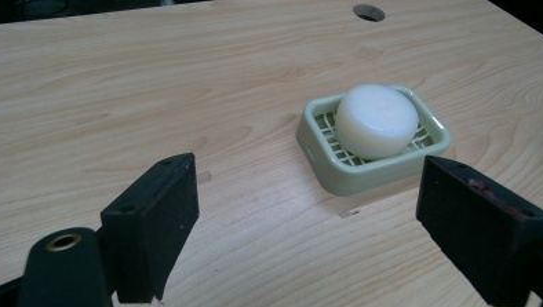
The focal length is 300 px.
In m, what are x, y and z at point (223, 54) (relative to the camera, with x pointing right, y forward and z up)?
(-0.055, 0.349, 0.115)

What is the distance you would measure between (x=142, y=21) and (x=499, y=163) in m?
0.43

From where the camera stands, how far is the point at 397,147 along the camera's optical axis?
0.775ft

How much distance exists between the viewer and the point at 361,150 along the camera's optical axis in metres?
0.24

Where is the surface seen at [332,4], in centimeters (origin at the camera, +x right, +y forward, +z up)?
(9.3, 45.0, 22.5)

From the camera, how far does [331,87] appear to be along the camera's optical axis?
1.096 ft

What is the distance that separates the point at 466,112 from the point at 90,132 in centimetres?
38.6

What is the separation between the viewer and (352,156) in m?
0.25

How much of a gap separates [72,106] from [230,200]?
17.8 centimetres

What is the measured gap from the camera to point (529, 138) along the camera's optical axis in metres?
0.32

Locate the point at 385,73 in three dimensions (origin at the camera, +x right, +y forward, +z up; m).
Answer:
(0.138, 0.359, 0.097)

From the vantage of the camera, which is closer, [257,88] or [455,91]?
[257,88]

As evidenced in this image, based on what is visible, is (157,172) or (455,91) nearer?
(157,172)

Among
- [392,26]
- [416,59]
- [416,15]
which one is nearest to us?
[416,59]

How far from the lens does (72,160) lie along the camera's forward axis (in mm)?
247

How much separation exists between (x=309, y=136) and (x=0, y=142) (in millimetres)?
256

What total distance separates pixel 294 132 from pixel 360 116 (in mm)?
72

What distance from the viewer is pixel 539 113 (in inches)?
13.49

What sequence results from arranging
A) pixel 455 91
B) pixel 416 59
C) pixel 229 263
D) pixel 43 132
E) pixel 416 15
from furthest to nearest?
pixel 416 15 > pixel 416 59 > pixel 455 91 > pixel 43 132 > pixel 229 263

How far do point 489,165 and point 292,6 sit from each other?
1.074 feet

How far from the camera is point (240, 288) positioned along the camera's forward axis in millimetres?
201

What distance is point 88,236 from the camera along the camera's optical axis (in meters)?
0.06
